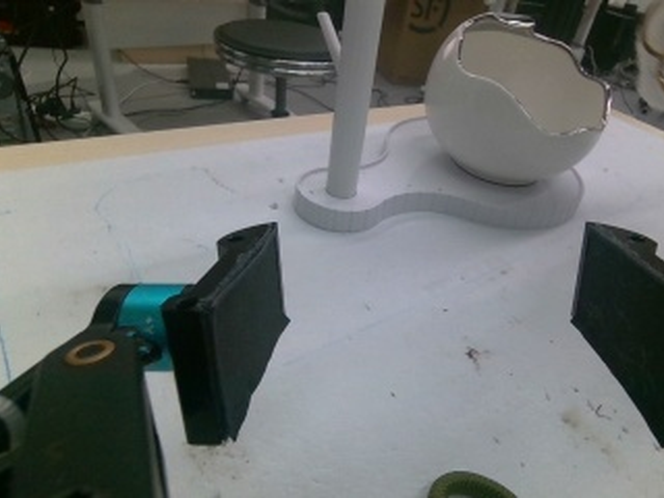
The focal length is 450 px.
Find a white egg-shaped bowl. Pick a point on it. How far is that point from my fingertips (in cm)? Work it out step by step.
Where the fingertips would meet: pixel (428, 278), depth ~ 11.4 cm
White egg-shaped bowl: pixel (517, 104), depth ~ 28.4 cm
Ahead = object depth - fingertip depth = 28.4 - 11.4 = 17.0 cm
Right of the fingertips ~ 7.1 cm
Down from the fingertips ~ -9.9 cm
Distance = sqrt(ahead**2 + right**2 + down**2) = sqrt(17.0**2 + 7.1**2 + (-9.9)**2) = 20.9 cm
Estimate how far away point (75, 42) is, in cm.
211.0
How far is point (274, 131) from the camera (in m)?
0.385
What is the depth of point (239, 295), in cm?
8.1
